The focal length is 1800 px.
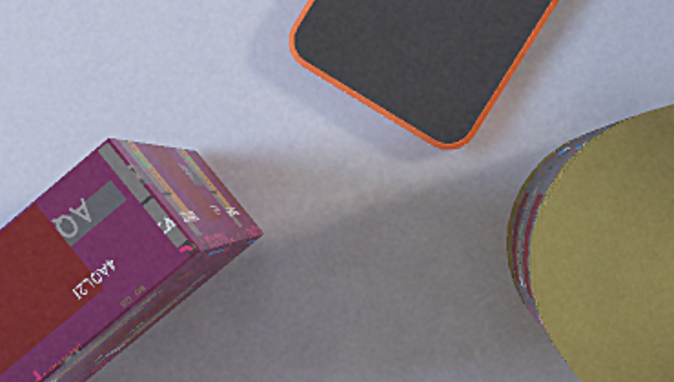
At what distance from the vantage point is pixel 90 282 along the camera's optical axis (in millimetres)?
441

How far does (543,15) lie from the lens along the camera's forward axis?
1.934 feet

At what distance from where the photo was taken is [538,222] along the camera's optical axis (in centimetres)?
43.4

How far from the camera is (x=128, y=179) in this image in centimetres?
44.0

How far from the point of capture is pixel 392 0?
1.943 feet

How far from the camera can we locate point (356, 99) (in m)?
0.594

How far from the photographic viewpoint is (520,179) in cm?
59.8

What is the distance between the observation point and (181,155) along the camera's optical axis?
21.80 inches

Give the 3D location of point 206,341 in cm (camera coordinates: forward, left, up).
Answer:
(60.4, 4.4, -5.1)

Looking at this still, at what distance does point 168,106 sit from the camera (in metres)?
0.605

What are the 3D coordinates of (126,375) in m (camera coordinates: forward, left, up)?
(0.606, 0.071, -0.063)
